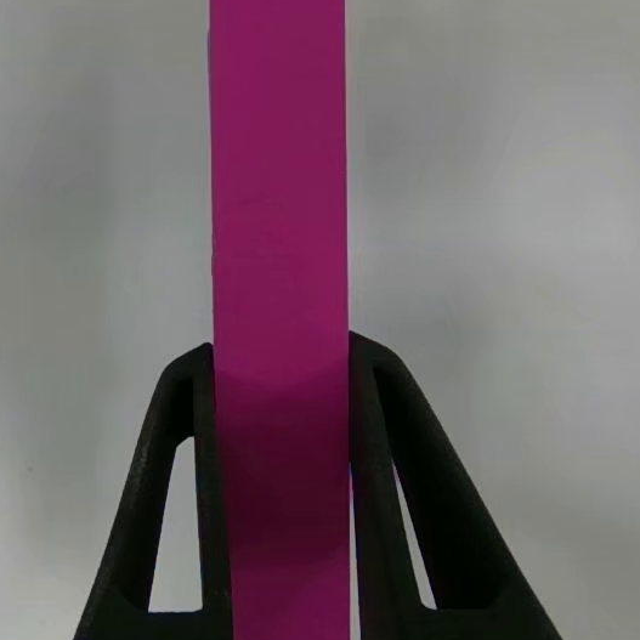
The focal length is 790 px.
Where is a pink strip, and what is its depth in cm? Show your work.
Pixel: (278, 20)
Endpoints: (214, 352), (347, 351)
Size in pixels = √((347 - 214)² + (352 - 351)²) = 133 px
True size ≈ 2.0 cm
Depth = focal length · true size / size in pixels = 790 · 2.0 / 133 = 11.9 cm
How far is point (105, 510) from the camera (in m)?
0.172
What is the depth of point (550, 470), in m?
0.179
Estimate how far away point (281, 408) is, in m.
0.122
